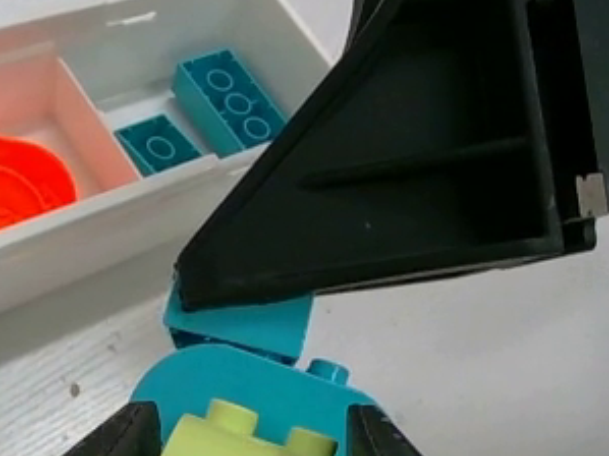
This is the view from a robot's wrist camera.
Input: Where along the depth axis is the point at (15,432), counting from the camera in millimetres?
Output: About 298 mm
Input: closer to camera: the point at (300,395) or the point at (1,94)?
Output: The point at (300,395)
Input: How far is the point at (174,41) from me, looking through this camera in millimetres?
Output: About 398 mm
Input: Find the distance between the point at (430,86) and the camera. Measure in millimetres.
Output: About 183 mm
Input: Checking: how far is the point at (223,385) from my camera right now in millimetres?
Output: About 173 mm
